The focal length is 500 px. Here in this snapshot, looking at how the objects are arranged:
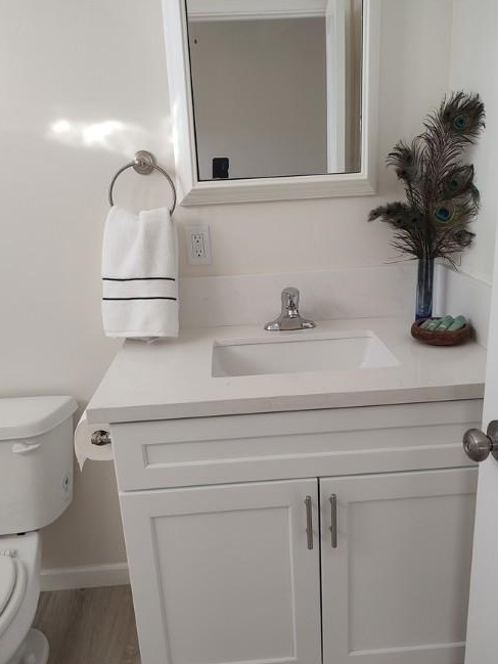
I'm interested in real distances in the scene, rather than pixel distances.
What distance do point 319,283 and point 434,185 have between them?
404mm

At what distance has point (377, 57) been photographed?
1.27 meters

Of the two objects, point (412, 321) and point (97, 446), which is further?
point (412, 321)

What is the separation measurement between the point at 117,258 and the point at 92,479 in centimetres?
74

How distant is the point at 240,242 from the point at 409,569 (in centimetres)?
93

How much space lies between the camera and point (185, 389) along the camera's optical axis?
1.03m

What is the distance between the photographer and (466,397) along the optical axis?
994 millimetres

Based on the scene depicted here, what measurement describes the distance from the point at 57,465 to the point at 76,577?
19.9 inches

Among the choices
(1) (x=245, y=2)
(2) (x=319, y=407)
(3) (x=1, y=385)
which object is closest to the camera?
(2) (x=319, y=407)

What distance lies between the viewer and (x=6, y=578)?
3.84 ft

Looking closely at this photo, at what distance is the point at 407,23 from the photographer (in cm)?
128

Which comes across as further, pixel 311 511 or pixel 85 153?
pixel 85 153

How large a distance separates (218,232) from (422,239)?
555 mm

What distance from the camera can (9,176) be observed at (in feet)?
4.45

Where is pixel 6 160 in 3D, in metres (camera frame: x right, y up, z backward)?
(-0.65, 0.46, -1.35)

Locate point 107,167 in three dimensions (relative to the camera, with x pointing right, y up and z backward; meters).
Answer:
(-0.39, 0.45, -1.36)

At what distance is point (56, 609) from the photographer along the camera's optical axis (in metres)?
1.61

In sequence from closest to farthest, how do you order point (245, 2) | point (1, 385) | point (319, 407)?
point (319, 407)
point (245, 2)
point (1, 385)

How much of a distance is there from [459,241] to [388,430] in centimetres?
55

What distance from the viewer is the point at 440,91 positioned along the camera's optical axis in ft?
4.35

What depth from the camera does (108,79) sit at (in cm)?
130

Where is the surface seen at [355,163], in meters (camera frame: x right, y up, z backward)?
(0.29, 0.46, -1.34)
